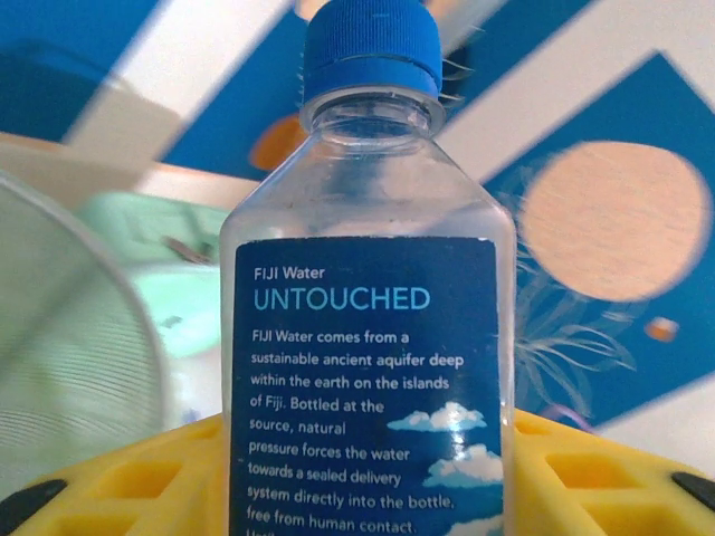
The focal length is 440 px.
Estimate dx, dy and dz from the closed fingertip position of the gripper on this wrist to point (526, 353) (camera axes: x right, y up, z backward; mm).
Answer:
(267, -102, -603)

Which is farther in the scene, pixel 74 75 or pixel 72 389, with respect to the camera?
pixel 74 75

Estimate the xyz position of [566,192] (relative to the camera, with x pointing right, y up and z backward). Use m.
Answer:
(0.315, 0.113, -0.659)

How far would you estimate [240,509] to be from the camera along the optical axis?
6.3 cm

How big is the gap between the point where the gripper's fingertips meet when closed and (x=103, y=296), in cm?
23.8

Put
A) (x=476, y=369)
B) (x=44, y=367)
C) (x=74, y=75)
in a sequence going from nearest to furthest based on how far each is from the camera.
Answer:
1. (x=476, y=369)
2. (x=44, y=367)
3. (x=74, y=75)

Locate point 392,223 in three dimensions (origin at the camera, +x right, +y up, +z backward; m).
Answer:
(0.005, 0.006, -0.065)

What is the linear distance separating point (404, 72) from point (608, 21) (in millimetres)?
713

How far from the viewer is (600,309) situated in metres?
0.649

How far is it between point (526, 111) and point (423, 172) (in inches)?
27.16

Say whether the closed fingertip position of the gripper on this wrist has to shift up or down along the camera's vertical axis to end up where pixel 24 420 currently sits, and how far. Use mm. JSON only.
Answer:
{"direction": "down", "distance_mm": 73}

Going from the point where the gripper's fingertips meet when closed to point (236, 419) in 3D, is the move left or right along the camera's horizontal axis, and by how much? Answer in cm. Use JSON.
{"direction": "left", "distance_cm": 2.0}

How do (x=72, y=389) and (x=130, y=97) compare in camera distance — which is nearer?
(x=72, y=389)

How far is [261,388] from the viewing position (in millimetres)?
64

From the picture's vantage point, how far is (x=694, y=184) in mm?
590

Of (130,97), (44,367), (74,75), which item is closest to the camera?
(44,367)

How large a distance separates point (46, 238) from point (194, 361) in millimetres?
404

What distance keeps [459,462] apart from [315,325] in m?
0.027

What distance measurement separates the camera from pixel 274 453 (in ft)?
0.201

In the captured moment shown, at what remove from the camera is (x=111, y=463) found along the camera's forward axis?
68 mm

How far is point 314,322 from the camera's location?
0.204ft

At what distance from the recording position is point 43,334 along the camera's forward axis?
11.25 inches

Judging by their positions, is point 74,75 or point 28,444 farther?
point 74,75

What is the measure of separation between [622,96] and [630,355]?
1.223 ft

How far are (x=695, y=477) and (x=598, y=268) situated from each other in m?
0.662

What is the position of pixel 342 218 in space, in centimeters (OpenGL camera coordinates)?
(-0.2, 0.7, -6.6)

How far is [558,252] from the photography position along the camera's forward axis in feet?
2.197
